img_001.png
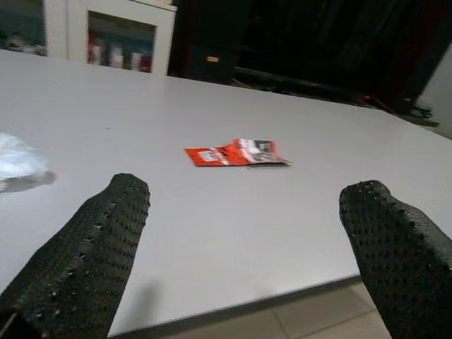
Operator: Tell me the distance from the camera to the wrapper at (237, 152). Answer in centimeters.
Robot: 40.7 centimetres
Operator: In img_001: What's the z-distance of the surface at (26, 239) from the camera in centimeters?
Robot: 19.7 centimetres
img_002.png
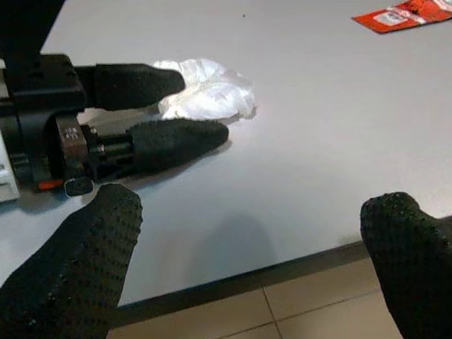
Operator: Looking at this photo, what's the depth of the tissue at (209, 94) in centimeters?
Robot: 21.0 centimetres
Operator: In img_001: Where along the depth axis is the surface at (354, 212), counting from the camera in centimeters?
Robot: 9.3 centimetres
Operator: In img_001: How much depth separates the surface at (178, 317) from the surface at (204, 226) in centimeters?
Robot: 8.0 centimetres
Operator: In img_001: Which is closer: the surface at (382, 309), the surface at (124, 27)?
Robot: The surface at (382, 309)
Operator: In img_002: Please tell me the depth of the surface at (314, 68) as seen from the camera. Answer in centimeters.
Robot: 25.8 centimetres
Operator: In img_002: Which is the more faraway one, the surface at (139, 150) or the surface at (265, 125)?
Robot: The surface at (265, 125)
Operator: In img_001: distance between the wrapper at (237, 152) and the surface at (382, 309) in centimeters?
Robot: 33.6 centimetres
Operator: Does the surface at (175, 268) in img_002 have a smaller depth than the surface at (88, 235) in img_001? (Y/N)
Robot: N
